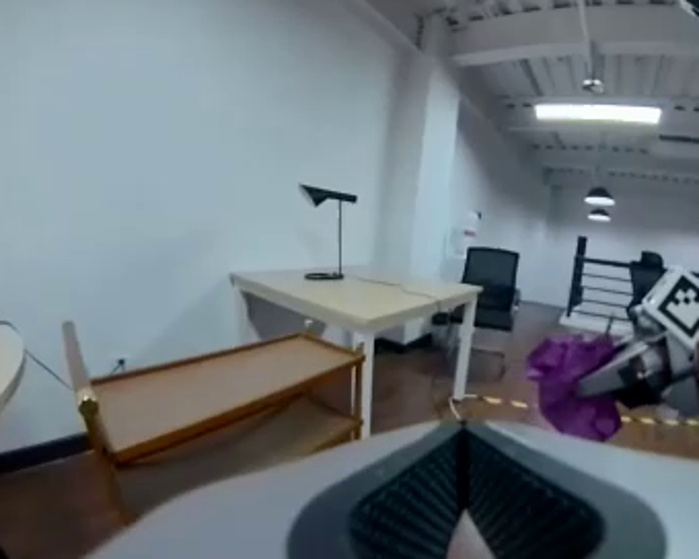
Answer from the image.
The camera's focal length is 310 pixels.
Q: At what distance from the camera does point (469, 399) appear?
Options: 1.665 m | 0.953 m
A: 1.665 m
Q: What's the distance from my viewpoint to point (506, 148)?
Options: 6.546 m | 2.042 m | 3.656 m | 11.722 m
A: 3.656 m
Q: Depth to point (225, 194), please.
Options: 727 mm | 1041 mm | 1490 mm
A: 1490 mm
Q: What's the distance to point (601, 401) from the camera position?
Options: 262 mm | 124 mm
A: 262 mm
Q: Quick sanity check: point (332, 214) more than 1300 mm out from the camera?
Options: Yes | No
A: Yes
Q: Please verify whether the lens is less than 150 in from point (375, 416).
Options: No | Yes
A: Yes
